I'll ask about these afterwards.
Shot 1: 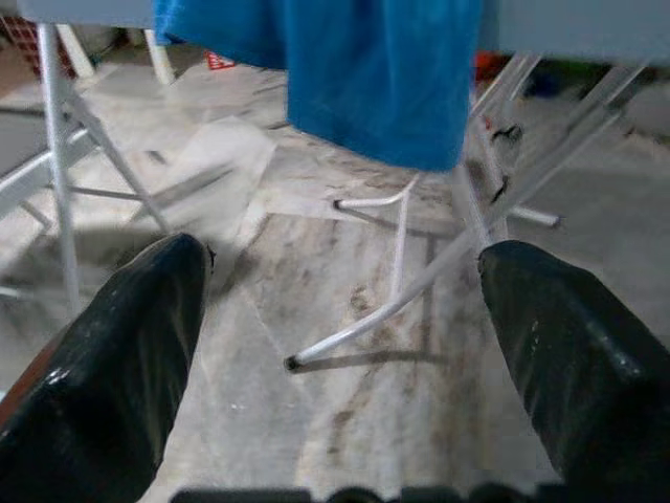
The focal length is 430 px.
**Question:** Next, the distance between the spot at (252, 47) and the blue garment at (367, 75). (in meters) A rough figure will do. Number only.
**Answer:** 0.07

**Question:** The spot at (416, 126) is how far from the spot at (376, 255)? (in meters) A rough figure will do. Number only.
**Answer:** 0.86

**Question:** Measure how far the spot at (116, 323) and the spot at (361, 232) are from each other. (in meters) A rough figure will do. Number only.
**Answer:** 1.07

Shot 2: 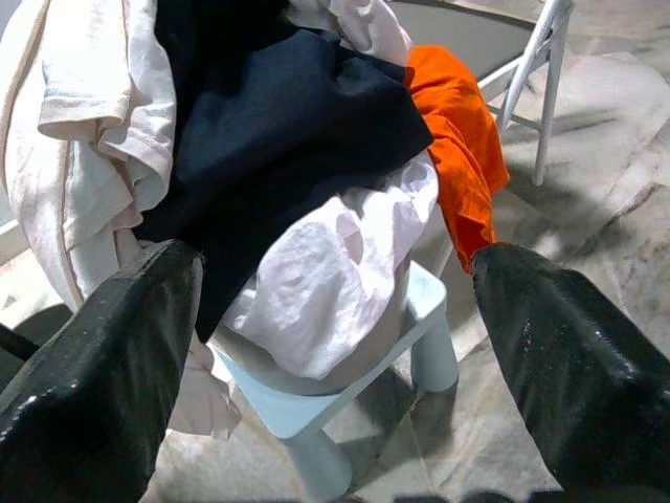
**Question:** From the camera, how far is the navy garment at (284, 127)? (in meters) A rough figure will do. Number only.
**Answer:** 0.23

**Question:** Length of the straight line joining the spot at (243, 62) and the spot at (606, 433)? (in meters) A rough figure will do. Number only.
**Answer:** 0.26

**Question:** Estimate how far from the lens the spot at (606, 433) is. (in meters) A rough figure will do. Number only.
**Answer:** 0.06

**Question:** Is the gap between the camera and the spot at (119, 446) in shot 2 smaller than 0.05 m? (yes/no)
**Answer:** no

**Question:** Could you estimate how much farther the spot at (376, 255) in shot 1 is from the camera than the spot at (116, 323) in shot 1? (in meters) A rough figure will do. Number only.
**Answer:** 1.01

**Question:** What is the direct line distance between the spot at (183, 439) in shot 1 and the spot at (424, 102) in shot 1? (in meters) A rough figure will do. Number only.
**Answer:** 0.78

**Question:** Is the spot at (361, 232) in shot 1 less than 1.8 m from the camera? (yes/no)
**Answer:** yes

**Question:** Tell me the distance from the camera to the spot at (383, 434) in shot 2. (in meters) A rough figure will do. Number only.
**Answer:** 0.75

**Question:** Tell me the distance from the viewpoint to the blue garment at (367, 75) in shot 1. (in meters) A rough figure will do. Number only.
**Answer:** 0.21

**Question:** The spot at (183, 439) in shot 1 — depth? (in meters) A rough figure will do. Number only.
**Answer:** 0.78

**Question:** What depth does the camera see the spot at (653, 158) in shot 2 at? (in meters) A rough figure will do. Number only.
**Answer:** 1.05

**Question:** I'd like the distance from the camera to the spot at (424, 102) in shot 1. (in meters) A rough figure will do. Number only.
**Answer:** 0.21

